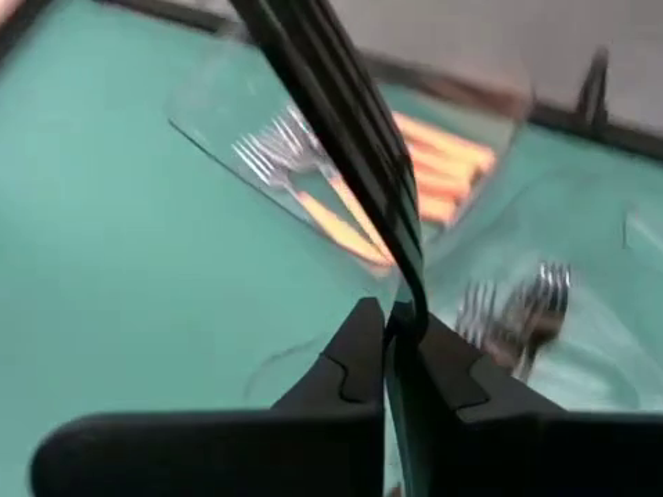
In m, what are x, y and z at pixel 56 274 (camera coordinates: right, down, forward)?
(-0.289, 0.028, 0.478)

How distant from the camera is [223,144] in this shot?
1.601ft

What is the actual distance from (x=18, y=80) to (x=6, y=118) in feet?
0.211

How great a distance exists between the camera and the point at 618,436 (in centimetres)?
3.3

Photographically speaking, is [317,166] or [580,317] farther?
[317,166]

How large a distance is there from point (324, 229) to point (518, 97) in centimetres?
21.6

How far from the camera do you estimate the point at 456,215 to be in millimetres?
376

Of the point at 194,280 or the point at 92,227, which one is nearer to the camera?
the point at 194,280

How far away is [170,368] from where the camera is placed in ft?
1.321

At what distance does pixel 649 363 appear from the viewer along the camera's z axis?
301 mm

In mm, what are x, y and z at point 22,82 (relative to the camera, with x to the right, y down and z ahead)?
(-423, -228, 624)

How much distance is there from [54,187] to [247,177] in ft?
0.804

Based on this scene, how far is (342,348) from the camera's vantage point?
0.251 ft

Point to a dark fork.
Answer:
(335, 112)

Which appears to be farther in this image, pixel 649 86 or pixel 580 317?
pixel 649 86

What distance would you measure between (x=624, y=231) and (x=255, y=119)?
1.203ft

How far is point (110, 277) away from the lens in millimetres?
459

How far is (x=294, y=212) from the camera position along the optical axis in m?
0.432
